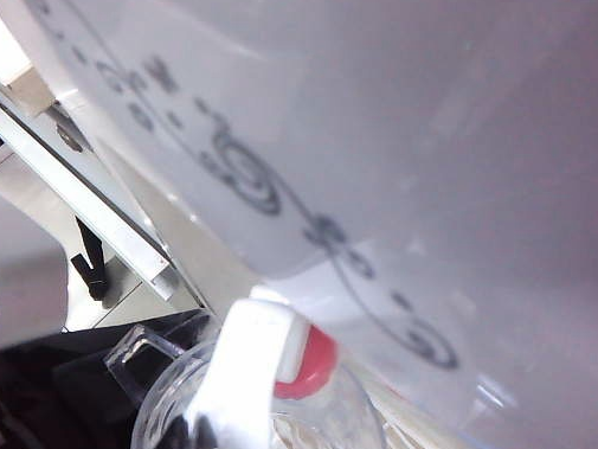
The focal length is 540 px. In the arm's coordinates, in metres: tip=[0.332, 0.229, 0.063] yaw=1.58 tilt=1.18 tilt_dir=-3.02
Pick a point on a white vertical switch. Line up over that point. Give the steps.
White vertical switch: at (248, 383)
Spot straight below the gripper: (191, 422)
Gap right in the picture ≈ 0.010 m
Gap up in the picture ≈ 0.007 m
Picture right, in the arm's axes = (cos(yaw), sin(yaw)) = (cos(1.58), sin(1.58)) = (-0.009, 1.000)
Picture up, in the arm's axes = (-sin(yaw), cos(yaw)) = (-1.000, -0.009)
Move = gap right * picture right + gap up * picture up = 0.010 * (-0.009, 1.000) + 0.007 * (-1.000, -0.009) = (-0.007, 0.010) m
Goal = tip + move = (0.332, 0.229) + (-0.007, 0.010) = (0.325, 0.239) m
Length of the move = sqrt((-0.007)^2 + 0.010^2) = 0.012 m
Lined up before the move (within 0.02 m)? 0.012 < 0.02, so yes
